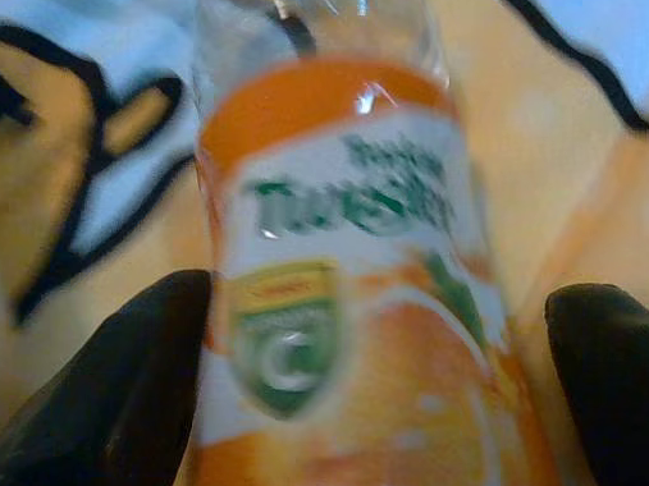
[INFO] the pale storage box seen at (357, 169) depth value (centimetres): Not in view.
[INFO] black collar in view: No.
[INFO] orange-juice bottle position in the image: (348, 315)
